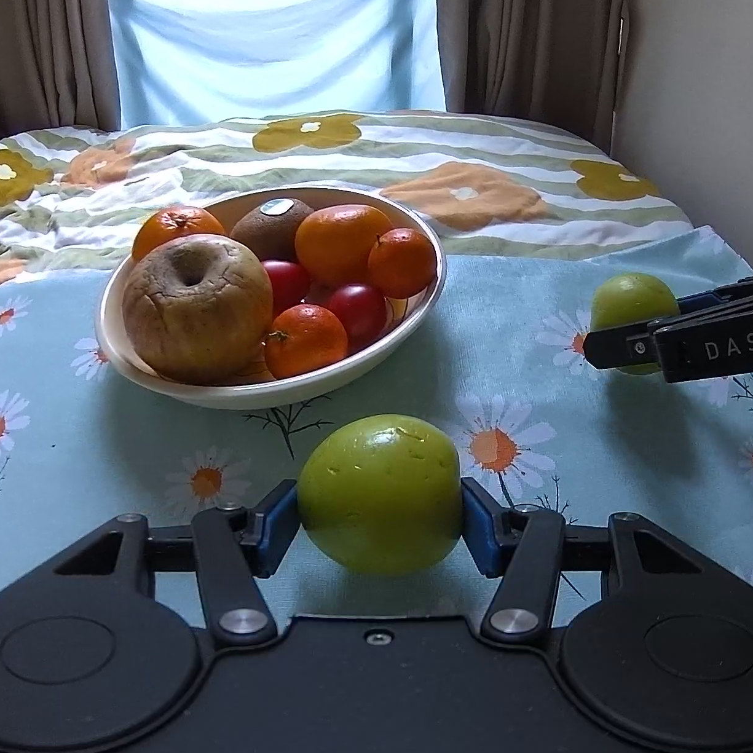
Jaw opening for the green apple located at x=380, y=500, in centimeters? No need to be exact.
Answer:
5
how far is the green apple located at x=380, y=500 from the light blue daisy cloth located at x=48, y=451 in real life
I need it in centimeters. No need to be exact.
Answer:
20
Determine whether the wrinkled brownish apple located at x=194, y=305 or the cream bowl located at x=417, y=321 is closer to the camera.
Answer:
wrinkled brownish apple
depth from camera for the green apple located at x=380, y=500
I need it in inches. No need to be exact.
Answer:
5
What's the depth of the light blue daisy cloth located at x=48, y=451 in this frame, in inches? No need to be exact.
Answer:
8
